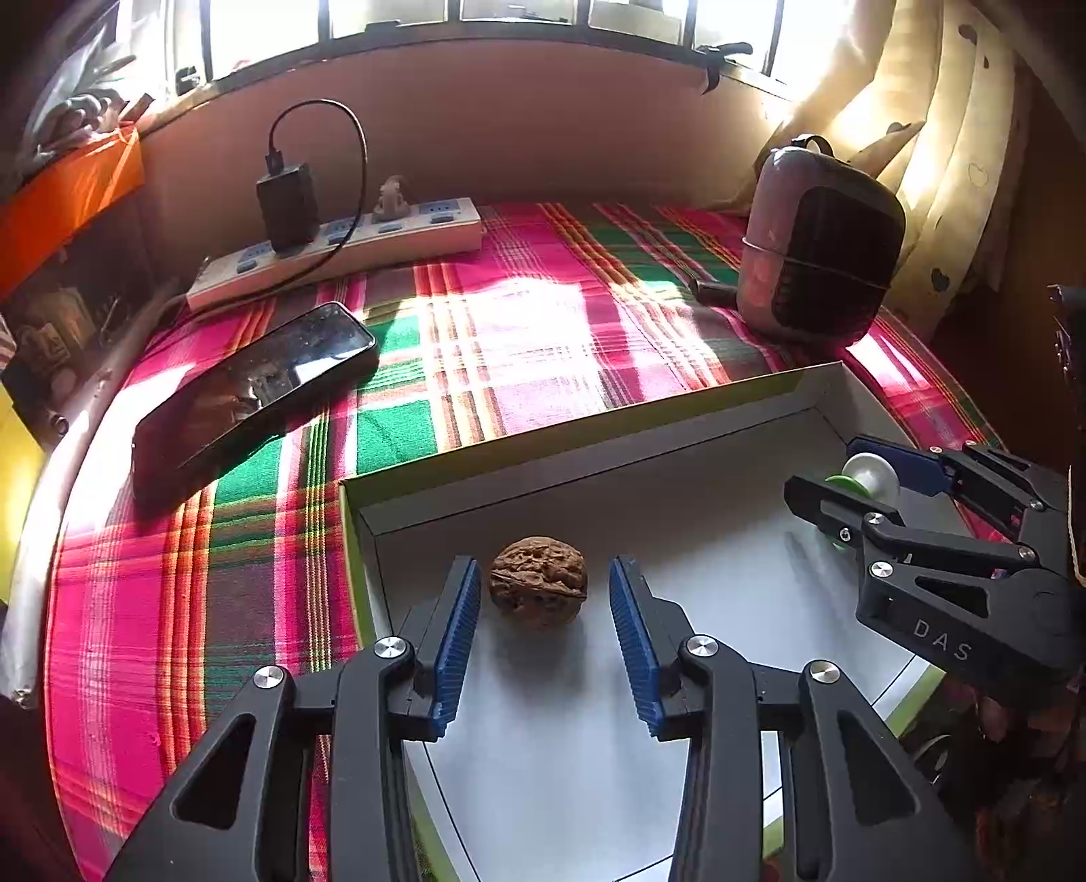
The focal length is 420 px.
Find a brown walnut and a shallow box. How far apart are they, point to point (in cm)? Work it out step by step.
Brown walnut: at (539, 581), depth: about 11.4 cm
Shallow box: at (583, 445), depth: about 14.8 cm
Offset across the image: about 4.2 cm
Depth offset = 14.8 - 11.4 = 3.4 cm
Total distance = sqrt(offset across the image^2 + depth offset^2) = sqrt(4.2^2 + 3.4^2) = 5.4 cm
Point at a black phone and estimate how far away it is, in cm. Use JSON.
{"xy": [250, 393], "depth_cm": 17.5}
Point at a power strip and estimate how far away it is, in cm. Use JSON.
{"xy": [339, 250], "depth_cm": 25.7}
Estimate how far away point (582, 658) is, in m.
0.122
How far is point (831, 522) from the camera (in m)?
0.124
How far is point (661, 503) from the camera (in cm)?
15.8
